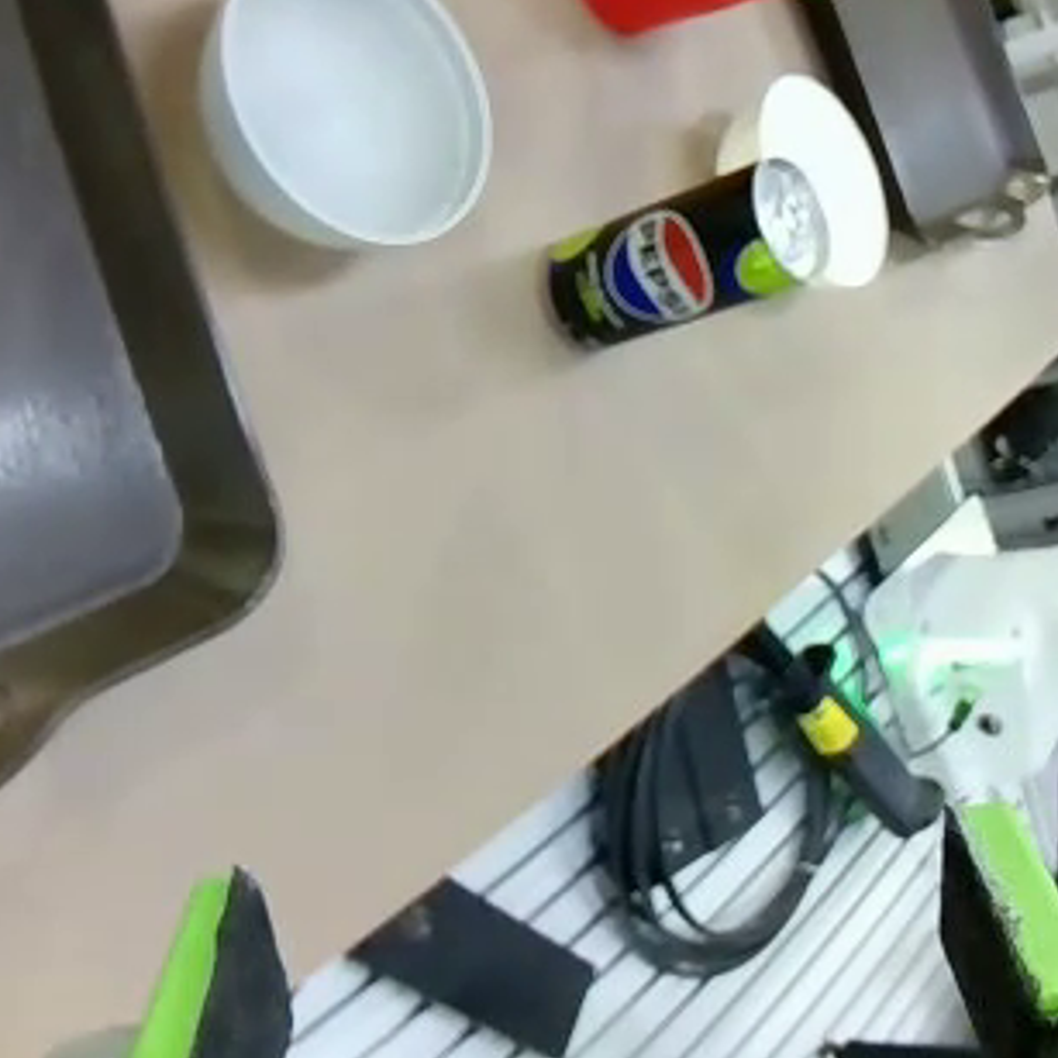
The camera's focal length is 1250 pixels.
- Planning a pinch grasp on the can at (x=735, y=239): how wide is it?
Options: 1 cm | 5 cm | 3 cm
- 5 cm
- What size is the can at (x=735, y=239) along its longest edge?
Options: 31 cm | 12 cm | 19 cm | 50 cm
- 12 cm
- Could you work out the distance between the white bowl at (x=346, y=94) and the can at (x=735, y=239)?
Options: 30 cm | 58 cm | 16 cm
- 16 cm
